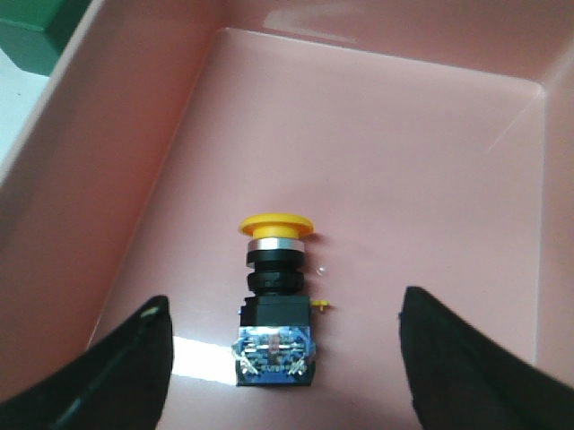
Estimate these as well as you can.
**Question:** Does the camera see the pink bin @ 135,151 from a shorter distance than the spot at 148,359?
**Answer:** no

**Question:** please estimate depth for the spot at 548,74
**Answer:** approximately 268 millimetres

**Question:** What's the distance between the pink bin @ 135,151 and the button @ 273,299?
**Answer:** approximately 108 millimetres

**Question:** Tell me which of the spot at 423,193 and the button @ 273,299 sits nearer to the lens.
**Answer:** the button @ 273,299

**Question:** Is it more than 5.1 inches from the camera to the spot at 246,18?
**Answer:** yes

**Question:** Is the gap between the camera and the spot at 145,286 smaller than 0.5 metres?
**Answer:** yes

